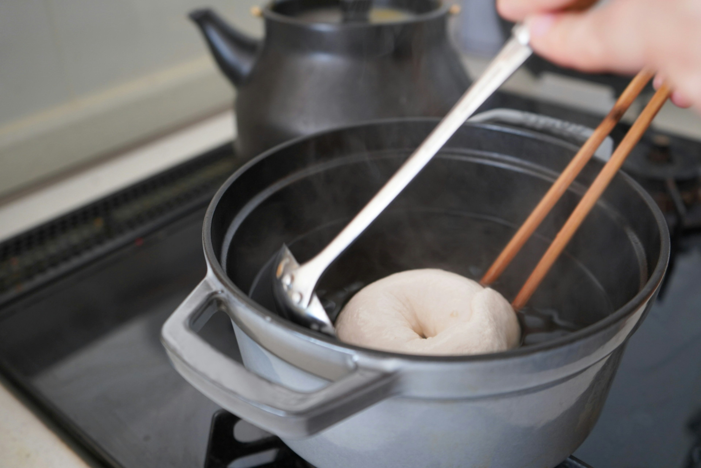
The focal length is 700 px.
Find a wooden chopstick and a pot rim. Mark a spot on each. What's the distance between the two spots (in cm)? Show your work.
Wooden chopstick: at (593, 195), depth ≈ 37.7 cm
Pot rim: at (440, 359), depth ≈ 27.3 cm
Offset across the image ≈ 11.9 cm
Depth offset = 37.7 − 27.3 = 10.4 cm
Straight-line distance = √(offset across the image² + depth offset²) = √(11.9² + 10.4²) = 15.8 cm
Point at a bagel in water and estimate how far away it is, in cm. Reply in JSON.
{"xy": [428, 316], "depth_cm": 40.0}
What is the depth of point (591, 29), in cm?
29.8
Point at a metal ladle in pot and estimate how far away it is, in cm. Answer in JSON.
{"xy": [310, 272], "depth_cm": 35.5}
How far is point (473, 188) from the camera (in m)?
0.467
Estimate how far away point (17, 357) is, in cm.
46.0
